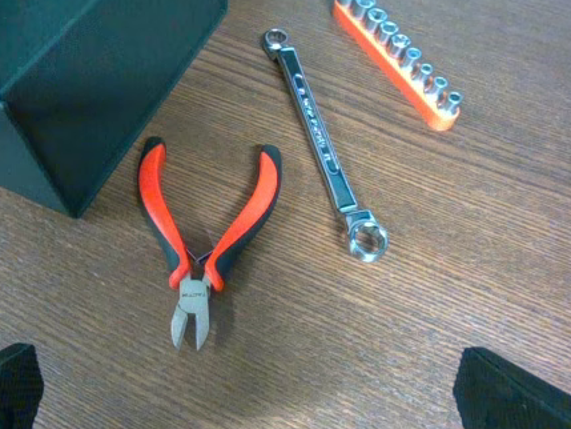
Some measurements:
Input: In the actual world, the spot at pixel x=52, y=379 is how far from the spot at pixel x=349, y=239? Report lengths in mm.
Output: 147
Input: In this picture, how far from the camera is the spot at pixel x=52, y=379? Report lengths in mm.
Output: 169
Input: Estimate the real-world distance between the spot at pixel x=382, y=323 and the spot at pixel x=559, y=395. Report lengths in mm.
Output: 126
Input: Am I right that the spot at pixel x=559, y=395 is closer to the camera than the spot at pixel x=52, y=321, or not? (Y/N)
Output: Y
Input: Work out how far the spot at pixel x=349, y=239 is from the camera's viewpoint. Report lengths in mm.
Output: 218
Input: How far are the spot at pixel x=368, y=368 and the spot at pixel x=52, y=321 from each other? Report lengths in mm.
Output: 138
